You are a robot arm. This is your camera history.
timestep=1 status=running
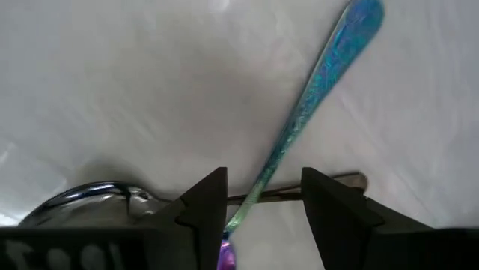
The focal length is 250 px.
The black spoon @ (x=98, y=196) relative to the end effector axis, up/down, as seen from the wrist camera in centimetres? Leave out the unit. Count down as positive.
1.4
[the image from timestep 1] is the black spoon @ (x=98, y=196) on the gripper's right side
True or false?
false
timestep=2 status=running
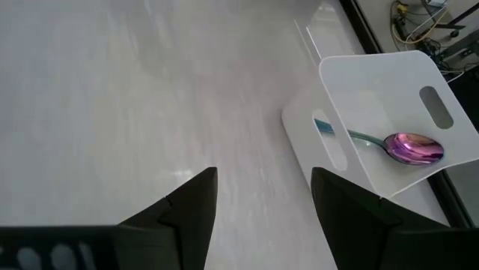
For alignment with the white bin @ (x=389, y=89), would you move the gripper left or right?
right
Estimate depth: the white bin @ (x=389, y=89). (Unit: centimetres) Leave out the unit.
32.0
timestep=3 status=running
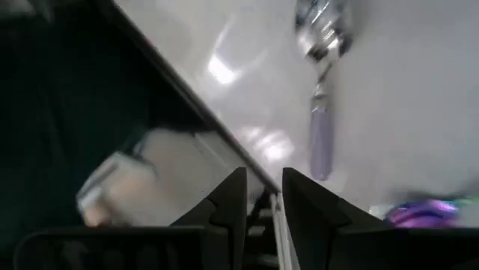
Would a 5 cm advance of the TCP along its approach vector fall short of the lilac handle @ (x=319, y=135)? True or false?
true
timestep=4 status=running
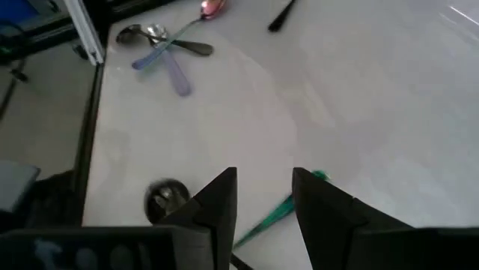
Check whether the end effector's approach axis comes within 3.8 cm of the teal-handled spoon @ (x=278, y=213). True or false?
false
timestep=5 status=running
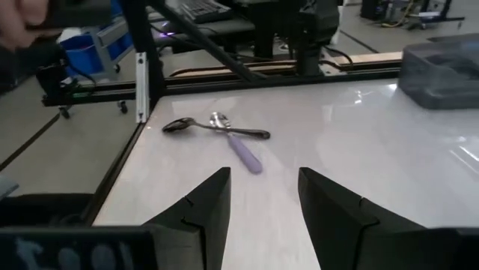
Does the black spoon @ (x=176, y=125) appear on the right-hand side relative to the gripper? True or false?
false
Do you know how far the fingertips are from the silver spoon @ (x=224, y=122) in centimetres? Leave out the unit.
36.7
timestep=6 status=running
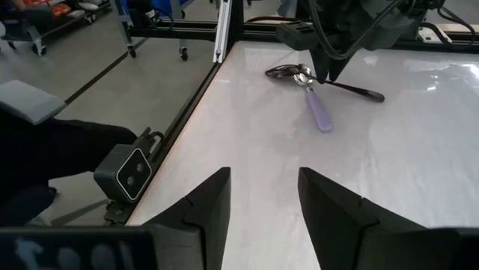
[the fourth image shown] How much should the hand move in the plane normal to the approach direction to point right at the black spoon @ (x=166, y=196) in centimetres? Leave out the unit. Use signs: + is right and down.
(-8.2, 7.6)
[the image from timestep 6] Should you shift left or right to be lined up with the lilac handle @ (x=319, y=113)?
right
